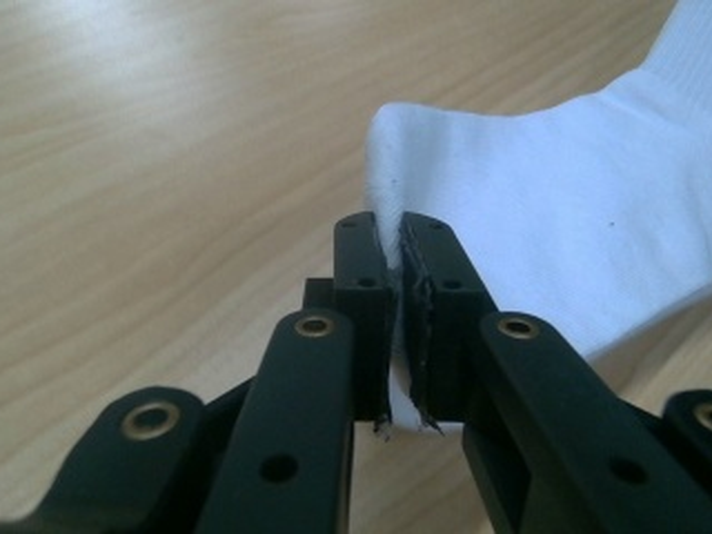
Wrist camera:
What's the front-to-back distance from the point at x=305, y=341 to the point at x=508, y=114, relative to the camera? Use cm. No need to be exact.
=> 16 cm
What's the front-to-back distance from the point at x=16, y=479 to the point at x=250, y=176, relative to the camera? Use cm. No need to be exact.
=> 6 cm
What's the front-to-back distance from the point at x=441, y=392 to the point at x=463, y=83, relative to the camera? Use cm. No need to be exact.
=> 16 cm
